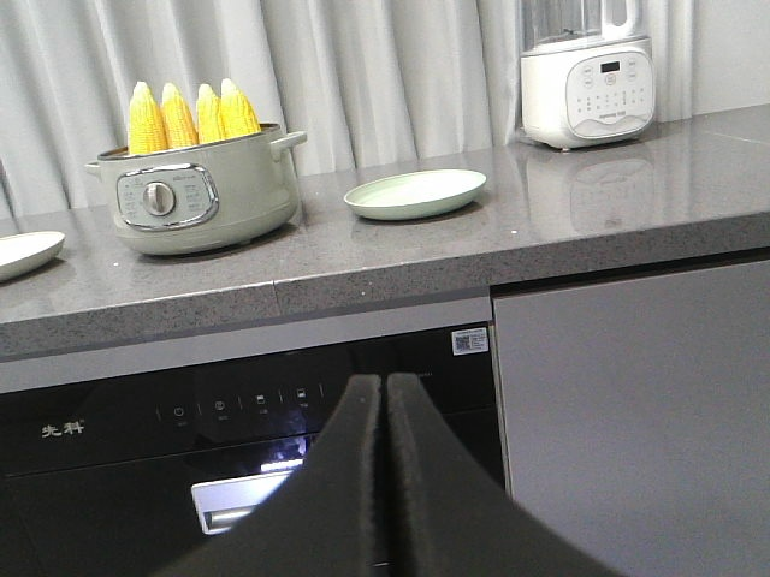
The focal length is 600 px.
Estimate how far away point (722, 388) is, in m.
0.693
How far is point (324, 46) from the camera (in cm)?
114.5
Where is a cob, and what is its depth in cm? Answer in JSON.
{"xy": [146, 119], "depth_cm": 82.9}
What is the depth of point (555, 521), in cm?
75.9
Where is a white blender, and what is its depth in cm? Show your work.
Pixel: (586, 60)
Endpoints: (521, 74), (653, 74)
Apparent span = 653 - 521 = 132 px
Actual span: about 22.1 cm
Distance = focal length * actual span / apparent span = 600 * 22.1 / 132 = 100.5 cm
